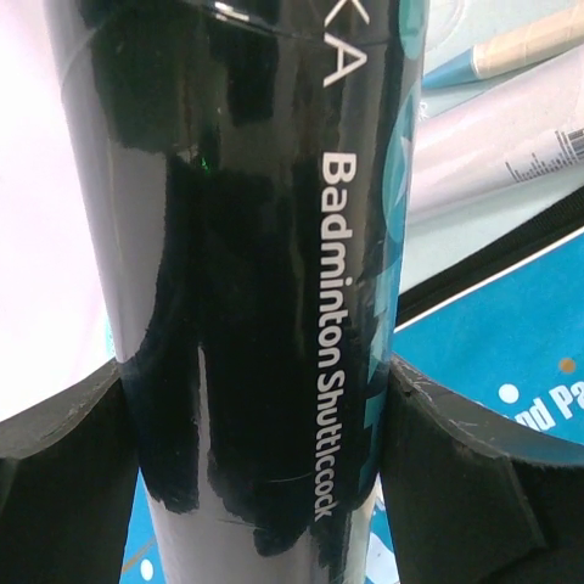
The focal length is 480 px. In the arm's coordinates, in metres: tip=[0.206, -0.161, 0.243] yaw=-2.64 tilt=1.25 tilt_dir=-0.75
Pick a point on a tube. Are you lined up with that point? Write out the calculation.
Tube: at (578, 108)
Spot straight below the gripper: (504, 378)
Error right in the image ~ 0.071 m
Error up in the image ~ 0.140 m
Image right, in the arm's axes = (cos(yaw), sin(yaw)) = (cos(-2.64), sin(-2.64)) = (-0.877, -0.481)
Image up, in the arm's axes = (-sin(yaw), cos(yaw)) = (0.481, -0.877)
Move = error right * image right + error up * image up = 0.071 * (-0.877, -0.481) + 0.140 * (0.481, -0.877) = (0.005, -0.157) m
New position = tip + move = (0.206, -0.161) + (0.005, -0.157) = (0.211, -0.318) m
Distance to move = sqrt(0.005**2 + (-0.157)**2) = 0.157 m
Lined up (within 0.02 m)? 0.157 >= 0.02, so no
